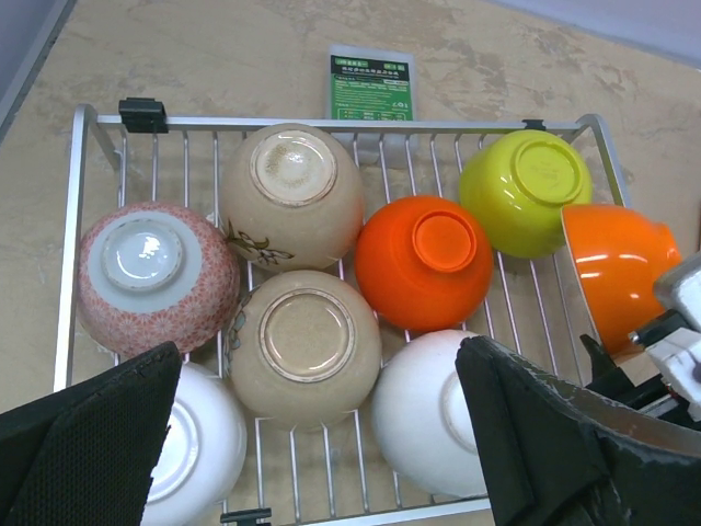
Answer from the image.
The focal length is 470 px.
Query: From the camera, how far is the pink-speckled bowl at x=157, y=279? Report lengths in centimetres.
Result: Approximately 28.6 centimetres.
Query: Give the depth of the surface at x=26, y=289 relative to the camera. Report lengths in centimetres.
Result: Approximately 36.9 centimetres.
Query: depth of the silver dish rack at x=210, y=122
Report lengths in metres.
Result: Approximately 0.364 metres.
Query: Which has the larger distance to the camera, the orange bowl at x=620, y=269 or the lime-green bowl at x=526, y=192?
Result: The lime-green bowl.
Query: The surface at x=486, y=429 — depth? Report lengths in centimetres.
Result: Approximately 12.3 centimetres.
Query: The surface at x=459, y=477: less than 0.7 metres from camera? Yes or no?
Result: Yes.
